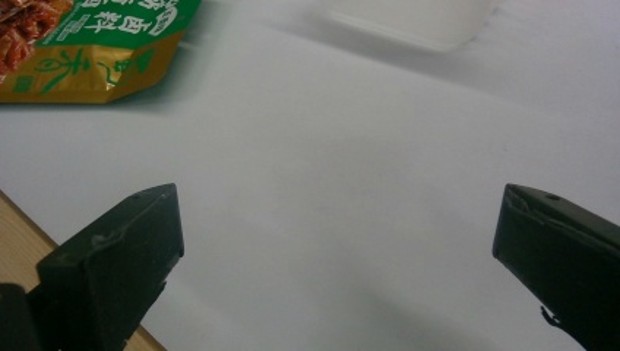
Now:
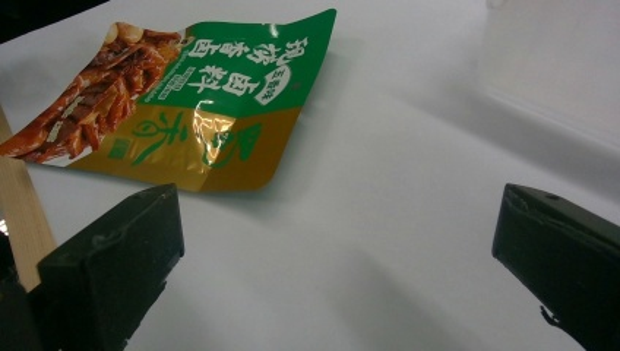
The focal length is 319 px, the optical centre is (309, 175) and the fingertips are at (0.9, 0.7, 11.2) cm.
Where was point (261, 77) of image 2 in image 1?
[153, 18]
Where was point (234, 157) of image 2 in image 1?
[134, 74]
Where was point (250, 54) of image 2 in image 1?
[141, 2]
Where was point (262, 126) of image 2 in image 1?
[154, 50]
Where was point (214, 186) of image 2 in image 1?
[118, 95]
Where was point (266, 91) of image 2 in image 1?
[158, 26]
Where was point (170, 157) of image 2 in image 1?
[75, 83]
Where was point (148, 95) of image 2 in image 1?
[46, 39]
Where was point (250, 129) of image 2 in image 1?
[145, 54]
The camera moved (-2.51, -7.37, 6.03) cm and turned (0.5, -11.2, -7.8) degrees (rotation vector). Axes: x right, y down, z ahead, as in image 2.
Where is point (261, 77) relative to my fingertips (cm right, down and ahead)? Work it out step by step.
Match in image 1: (153, 18)
Lens distortion: small
Without the rotation = (153, 18) rotated by (-0.5, 11.2, 7.8) degrees = (245, 17)
Parallax in y = 17 - 77 = -60 px
Pixels from centre = 17 - 175 = -158 px
Depth = (focal length * move down - pixels from centre * move ahead) / parallax = (319 * (-7.37) - (-158) * 6.03) / (-60) = (-2351.03 - (-952.74)) / (-60) = -1398.29 / (-60) = 23.3 cm
Right of the camera = (x - centre x) * depth / focal length = (261 - 309) * 23.3 / 319 = -3.5 cm
Down from the camera = (y - centre y) * depth / focal length = (77 - 175) * 23.3 / 319 = -7.2 cm
From the fingertips = (right, down, depth) - fingertips = (-3.5, -7.2, 23.3) - (0.9, 0.7, 11.2) = (-4.4, -7.9, 12.1) cm
Between the fingers? no
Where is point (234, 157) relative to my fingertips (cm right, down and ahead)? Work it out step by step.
Match in image 1: (134, 74)
Lens distortion: small
Without the rotation = (134, 74) rotated by (-0.5, 11.2, 7.8) degrees = (222, 68)
Parallax in y = 68 - 157 = -89 px
Pixels from centre = 68 - 175 = -107 px
Depth = (focal length * move down - pixels from centre * move ahead) / parallax = (319 * (-7.37) - (-107) * 6.03) / (-89) = (-2351.03 - (-645.21)) / (-89) = -1705.82 / (-89) = 19.2 cm
Right of the camera = (x - centre x) * depth / focal length = (234 - 309) * 19.2 / 319 = -4.5 cm
Down from the camera = (y - centre y) * depth / focal length = (157 - 175) * 19.2 / 319 = -1.1 cm
From the fingertips = (right, down, depth) - fingertips = (-4.5, -1.1, 19.2) - (0.9, 0.7, 11.2) = (-5.4, -1.8, 8.0) cm
Between the fingers? no
